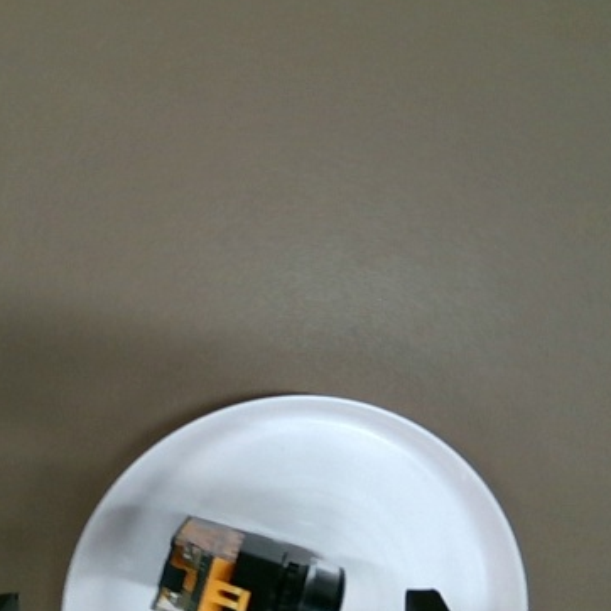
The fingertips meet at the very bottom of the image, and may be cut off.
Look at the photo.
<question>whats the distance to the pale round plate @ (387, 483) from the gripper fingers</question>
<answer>0.122 m</answer>
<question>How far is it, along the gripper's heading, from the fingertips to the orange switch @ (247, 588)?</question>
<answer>0.069 m</answer>
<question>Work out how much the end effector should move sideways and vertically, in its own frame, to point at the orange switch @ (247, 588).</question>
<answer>0.009 m to the right; 0.029 m down</answer>
